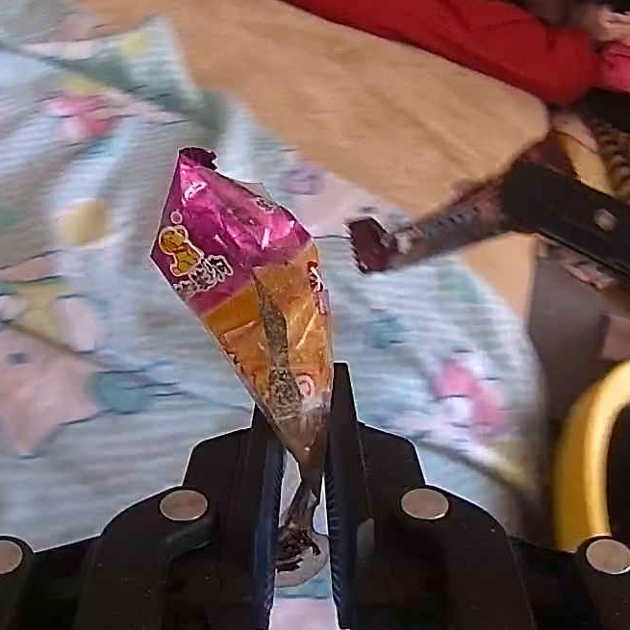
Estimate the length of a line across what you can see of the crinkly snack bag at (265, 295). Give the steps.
Physical size ≈ 2.5 cm
Opposite edges: (211, 334), (318, 258)
Size in pixels = sqrt((318 - 211)^2 + (334 - 258)^2) = 131 px
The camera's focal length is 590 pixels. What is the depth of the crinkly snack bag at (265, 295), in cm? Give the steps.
Distance from the camera = focal length * physical size / size in pixels = 590 * 2.5 / 131 = 11.3 cm
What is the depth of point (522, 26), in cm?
75.4
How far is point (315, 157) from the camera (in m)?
0.42
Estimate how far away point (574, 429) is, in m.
0.27
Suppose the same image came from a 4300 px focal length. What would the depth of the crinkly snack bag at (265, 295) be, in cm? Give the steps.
Distance from the camera = focal length * physical size / size in pixels = 4300 * 2.5 / 131 = 82.1 cm
